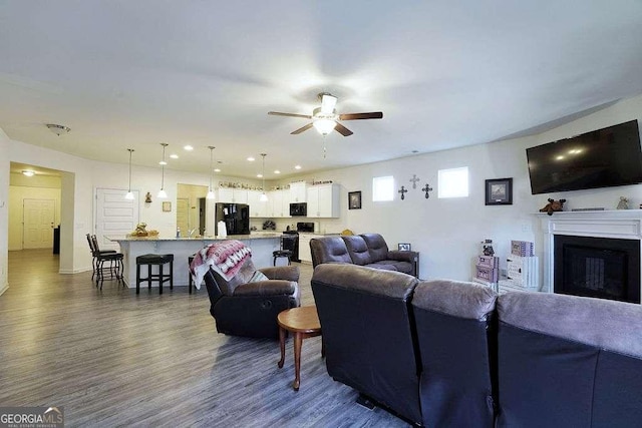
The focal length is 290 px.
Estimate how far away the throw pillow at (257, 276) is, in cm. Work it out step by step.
Endpoints: (248, 281), (269, 279)
Real size ≈ 24.8 cm
Size in pixels = sqrt((269 - 248)^2 + (281 - 279)^2) = 21 px
Distance = focal length * real size / size in pixels = 290 * 24.8 / 21 = 342.5 cm
